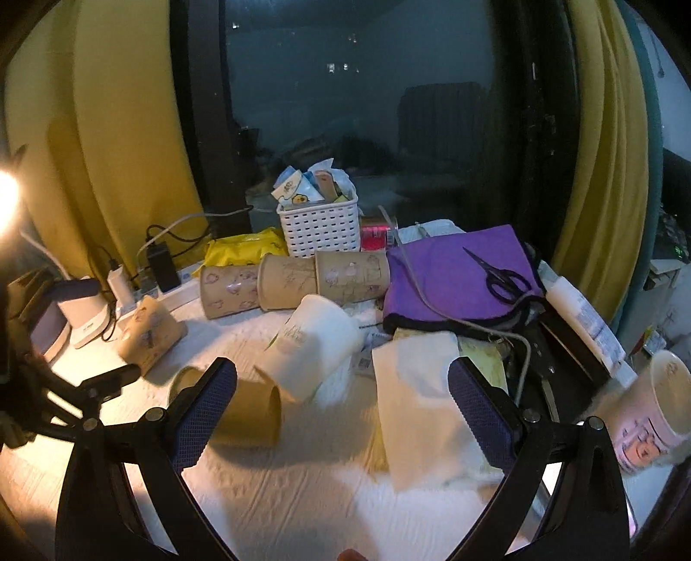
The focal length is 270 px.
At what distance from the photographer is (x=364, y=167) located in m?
0.52

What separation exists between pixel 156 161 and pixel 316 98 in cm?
29.3

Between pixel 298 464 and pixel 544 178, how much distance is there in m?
0.86

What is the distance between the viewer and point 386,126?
485mm

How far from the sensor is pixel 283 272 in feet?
0.97

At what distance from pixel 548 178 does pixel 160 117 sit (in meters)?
0.90

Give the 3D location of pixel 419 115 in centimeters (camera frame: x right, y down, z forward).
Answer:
(17.8, -38.3, 50.2)

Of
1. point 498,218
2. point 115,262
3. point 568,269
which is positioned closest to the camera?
point 115,262

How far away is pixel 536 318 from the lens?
224mm

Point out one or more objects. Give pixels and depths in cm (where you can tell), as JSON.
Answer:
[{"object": "brown cup", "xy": [242, 406], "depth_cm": 16.6}, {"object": "white basket", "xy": [319, 225], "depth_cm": 31.9}, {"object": "upright printed cup", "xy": [648, 414]}, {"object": "purple cloth", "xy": [454, 276], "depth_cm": 29.9}, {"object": "tissue box", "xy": [427, 401], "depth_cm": 14.8}, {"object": "white cup", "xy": [312, 345], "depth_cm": 20.8}]

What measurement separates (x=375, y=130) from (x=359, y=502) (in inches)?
22.99

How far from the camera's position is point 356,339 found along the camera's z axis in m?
0.23

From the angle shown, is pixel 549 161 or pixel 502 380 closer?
pixel 502 380

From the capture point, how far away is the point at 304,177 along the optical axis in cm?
32.3

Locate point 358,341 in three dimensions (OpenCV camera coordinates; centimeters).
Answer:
(1.5, 5.3, 23.4)

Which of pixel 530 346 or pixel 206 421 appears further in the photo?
pixel 530 346

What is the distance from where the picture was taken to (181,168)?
30.6 centimetres

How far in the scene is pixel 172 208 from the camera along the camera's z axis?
0.33 metres
